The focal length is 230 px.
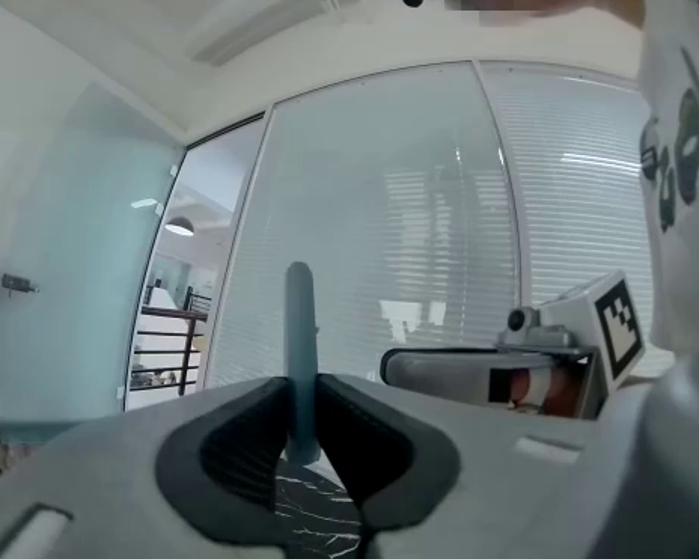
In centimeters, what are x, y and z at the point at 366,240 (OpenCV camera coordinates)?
(6.0, -13.3, 77.3)

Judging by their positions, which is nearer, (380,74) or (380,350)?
(380,350)

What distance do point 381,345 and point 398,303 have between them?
5.44 inches

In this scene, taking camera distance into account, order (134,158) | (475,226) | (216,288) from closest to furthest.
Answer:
(475,226), (216,288), (134,158)

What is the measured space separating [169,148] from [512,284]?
86.14 inches

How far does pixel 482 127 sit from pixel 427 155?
262 mm

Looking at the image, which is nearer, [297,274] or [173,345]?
[297,274]

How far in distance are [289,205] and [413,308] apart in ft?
2.051

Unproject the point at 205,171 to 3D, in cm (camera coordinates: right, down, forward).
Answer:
(-123.1, -96.7, 160.9)

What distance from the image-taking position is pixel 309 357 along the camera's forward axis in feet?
0.365

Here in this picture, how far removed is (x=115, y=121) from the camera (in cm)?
79.9

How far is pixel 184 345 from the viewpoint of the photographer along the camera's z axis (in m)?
1.848

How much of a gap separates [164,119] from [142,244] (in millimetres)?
1012

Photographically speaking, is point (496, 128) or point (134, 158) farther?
point (134, 158)

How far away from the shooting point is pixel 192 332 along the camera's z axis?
1.911 meters

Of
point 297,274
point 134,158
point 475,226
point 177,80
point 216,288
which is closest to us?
point 297,274

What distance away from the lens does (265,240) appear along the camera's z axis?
896 mm

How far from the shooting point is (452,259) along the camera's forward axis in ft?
2.247

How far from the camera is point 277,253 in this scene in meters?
0.865

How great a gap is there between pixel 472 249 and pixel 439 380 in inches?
25.57

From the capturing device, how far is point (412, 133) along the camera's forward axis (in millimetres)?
804

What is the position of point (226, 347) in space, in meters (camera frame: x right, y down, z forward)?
(-0.506, 0.294, 0.845)

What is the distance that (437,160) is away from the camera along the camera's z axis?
2.479ft
